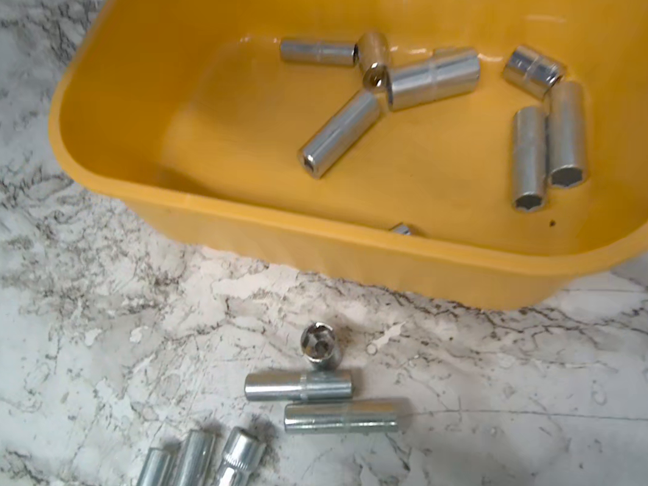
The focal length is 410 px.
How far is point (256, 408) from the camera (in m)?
0.186
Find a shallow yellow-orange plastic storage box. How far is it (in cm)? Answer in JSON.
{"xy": [186, 119], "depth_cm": 24.6}
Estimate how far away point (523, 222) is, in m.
0.195
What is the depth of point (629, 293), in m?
0.178
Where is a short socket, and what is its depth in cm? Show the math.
Pixel: (531, 71)
Edges: (509, 58), (554, 83)
Span in the image = sqrt((554 - 509)**2 + (83 - 58)**2) = 51 px
Physical span ~ 2.6 cm
Distance = focal length * physical span / span in the image = 410 * 2.6 / 51 = 20.9 cm
